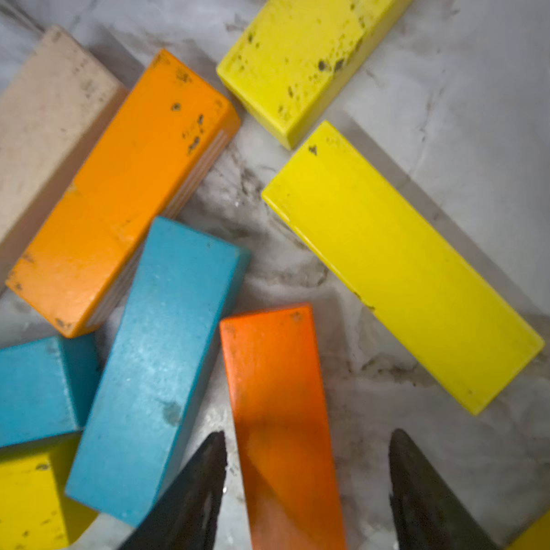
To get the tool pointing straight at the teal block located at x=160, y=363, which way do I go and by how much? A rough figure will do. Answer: left: 5 centimeters; up: 2 centimeters
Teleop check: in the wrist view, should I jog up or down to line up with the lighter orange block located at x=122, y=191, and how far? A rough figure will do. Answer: up: 7 centimeters
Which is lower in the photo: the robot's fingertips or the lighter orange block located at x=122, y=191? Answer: the robot's fingertips
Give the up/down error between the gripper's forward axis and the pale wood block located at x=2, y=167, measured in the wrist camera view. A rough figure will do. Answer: up: 7 centimeters
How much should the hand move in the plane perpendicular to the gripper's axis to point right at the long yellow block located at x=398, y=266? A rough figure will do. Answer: right: 3 centimeters; up: 5 centimeters
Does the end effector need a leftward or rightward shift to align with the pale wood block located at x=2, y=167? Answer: left
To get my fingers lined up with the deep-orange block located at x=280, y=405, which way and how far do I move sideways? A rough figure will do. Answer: left: 1 centimeter
